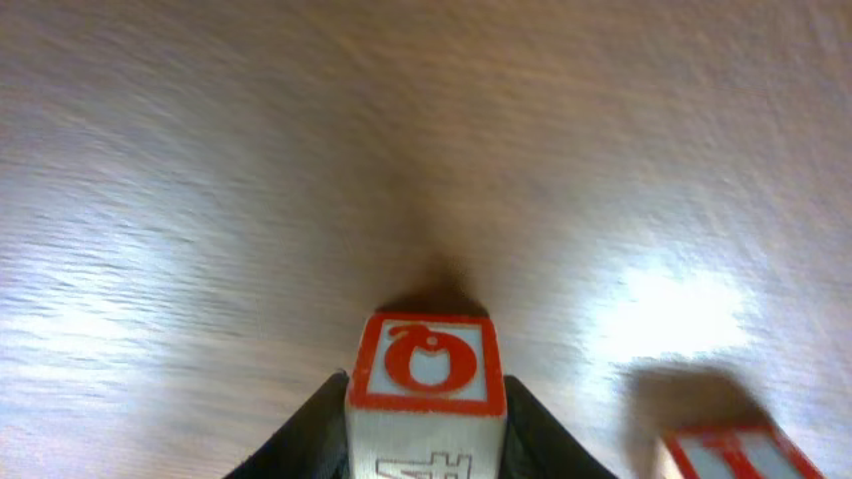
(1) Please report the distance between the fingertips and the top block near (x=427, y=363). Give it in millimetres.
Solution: 14
